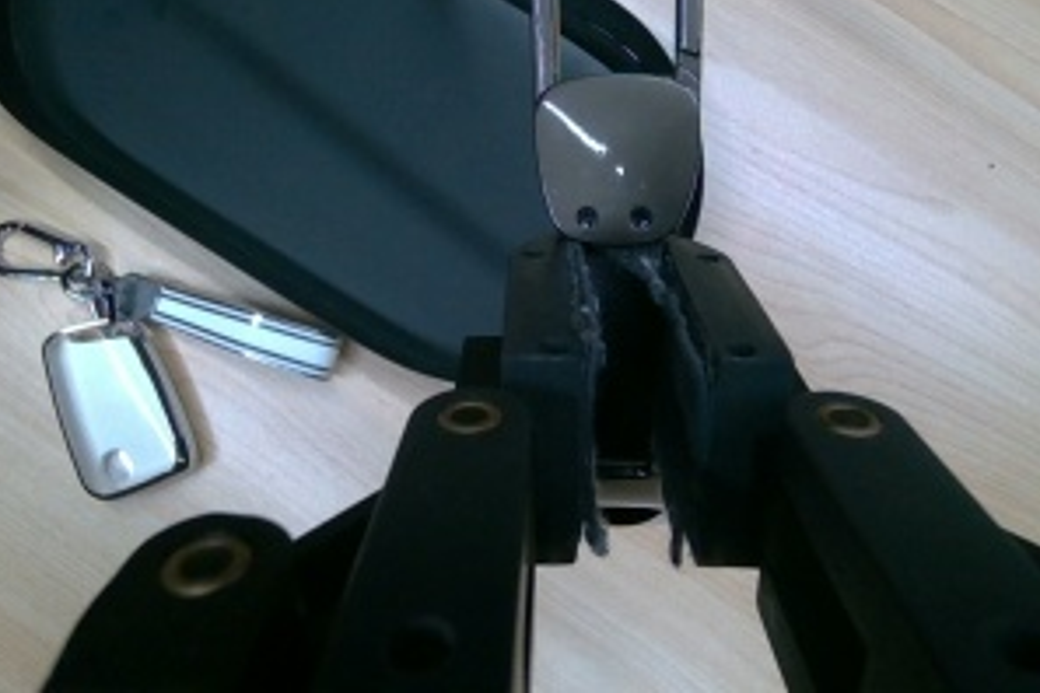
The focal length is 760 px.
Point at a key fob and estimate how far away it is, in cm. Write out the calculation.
Location: (127, 435)
Opposite edges: (85, 325), (146, 481)
Size in pixels = √((146 - 85)² + (481 - 325)²) = 168 px
Real size ≈ 6.3 cm
Distance from the camera = focal length · real size / size in pixels = 760 · 6.3 / 168 = 28.5 cm
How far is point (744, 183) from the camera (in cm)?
30.2
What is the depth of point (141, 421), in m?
0.281
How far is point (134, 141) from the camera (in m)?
0.299
